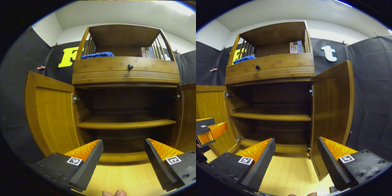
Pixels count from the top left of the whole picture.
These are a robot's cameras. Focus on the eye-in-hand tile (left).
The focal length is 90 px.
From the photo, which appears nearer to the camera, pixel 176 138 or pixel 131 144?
pixel 176 138

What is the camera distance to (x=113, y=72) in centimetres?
38.7

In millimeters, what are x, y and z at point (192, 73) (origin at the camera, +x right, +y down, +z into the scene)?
(1250, -418, 612)

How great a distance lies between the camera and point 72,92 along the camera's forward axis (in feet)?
1.36

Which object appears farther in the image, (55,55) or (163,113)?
(55,55)

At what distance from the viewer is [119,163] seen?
402 mm

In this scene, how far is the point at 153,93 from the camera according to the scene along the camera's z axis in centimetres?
66.7

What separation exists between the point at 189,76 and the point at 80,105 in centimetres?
142.0

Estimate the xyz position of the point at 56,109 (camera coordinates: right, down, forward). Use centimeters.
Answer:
(-14.6, 4.4, 27.5)

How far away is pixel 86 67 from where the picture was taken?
41.9 centimetres

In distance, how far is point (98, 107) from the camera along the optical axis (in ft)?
2.60

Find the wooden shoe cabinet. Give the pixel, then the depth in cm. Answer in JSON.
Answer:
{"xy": [126, 78], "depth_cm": 37.1}

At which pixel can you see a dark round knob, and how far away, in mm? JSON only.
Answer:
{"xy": [130, 66], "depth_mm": 353}

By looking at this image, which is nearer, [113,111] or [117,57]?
[117,57]

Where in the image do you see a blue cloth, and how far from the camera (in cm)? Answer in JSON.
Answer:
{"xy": [97, 55], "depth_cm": 46.2}

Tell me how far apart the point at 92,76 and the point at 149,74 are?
0.27 metres

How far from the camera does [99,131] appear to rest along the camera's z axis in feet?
2.56

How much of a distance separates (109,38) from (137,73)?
0.61 meters

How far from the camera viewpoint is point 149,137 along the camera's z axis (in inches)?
25.14

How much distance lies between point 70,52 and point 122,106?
0.96 meters
